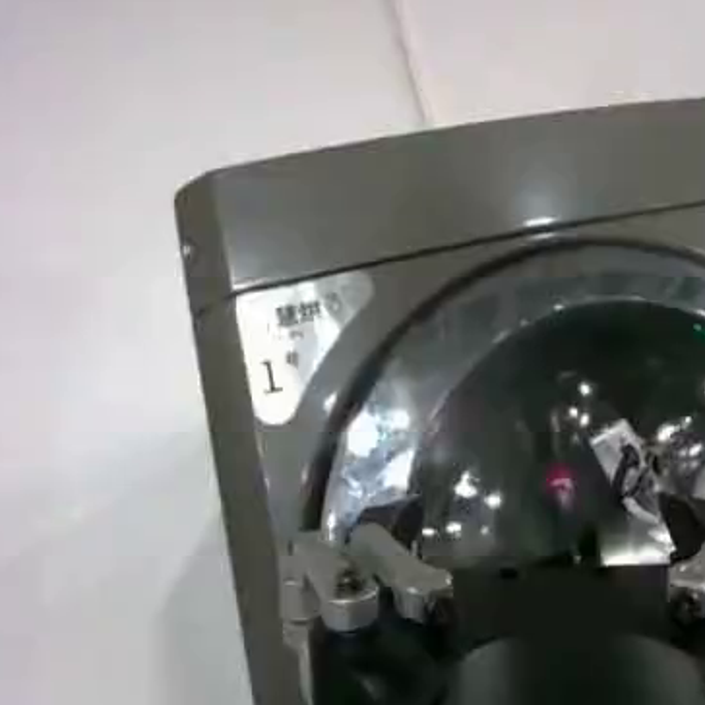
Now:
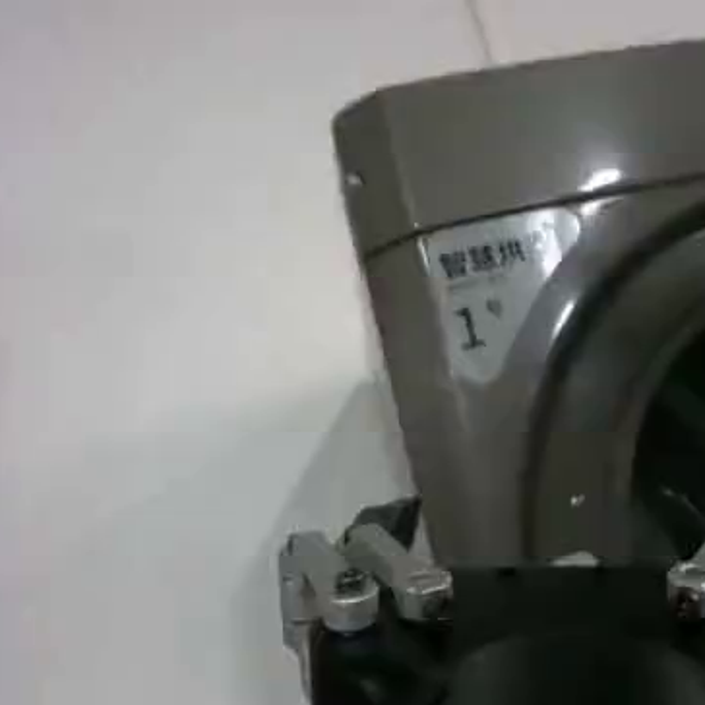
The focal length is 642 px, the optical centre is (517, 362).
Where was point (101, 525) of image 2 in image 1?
[40, 543]
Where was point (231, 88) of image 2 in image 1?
[177, 141]
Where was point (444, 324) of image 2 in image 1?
[250, 374]
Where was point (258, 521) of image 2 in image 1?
[184, 539]
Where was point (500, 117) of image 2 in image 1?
[314, 195]
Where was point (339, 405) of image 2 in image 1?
hidden
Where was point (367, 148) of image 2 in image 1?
[200, 220]
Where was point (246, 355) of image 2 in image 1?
[180, 386]
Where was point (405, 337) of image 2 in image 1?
[218, 384]
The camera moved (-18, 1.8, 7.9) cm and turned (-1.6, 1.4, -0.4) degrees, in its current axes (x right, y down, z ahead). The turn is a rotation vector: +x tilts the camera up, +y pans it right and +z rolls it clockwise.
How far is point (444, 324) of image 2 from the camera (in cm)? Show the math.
Match in image 1: (250, 374)
Lens distortion: small
With the camera's turn undone = (250, 374) rotated by (1.6, -1.4, 0.4) degrees = (231, 354)
Disparity in x = 231 − 444 = -213 px
Pixels from centre = 231 − 517 = -286 px
Depth = (focal length × move right − pixels from centre × move ahead) ÷ disparity = (642 × (-18) − (-286) × 7.9) ÷ (-213) = (-11556 − (-2259.4)) ÷ (-213) = -9296.6 ÷ (-213) = 43.6 cm
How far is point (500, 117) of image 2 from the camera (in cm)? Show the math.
Match in image 1: (314, 195)
Lens distortion: small
With the camera's turn undone = (314, 195) rotated by (1.6, -1.4, 0.4) degrees = (296, 173)
Disparity in x = 296 − 500 = -204 px
Pixels from centre = 296 − 517 = -221 px
Depth = (focal length × move right − pixels from centre × move ahead) ÷ disparity = (642 × (-18) − (-221) × 7.9) ÷ (-204) = (-11556 − (-1745.9)) ÷ (-204) = -9810.1 ÷ (-204) = 48.1 cm
